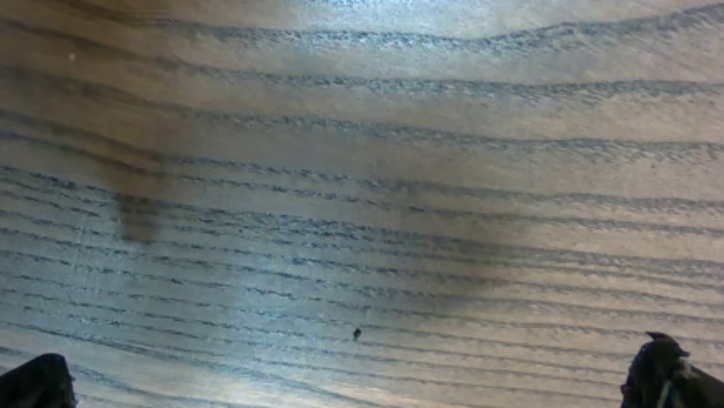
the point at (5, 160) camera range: 101 millimetres
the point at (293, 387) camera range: 141 millimetres
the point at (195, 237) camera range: 116 millimetres
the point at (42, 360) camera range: 84 millimetres
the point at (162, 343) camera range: 127 millimetres
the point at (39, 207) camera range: 106 millimetres
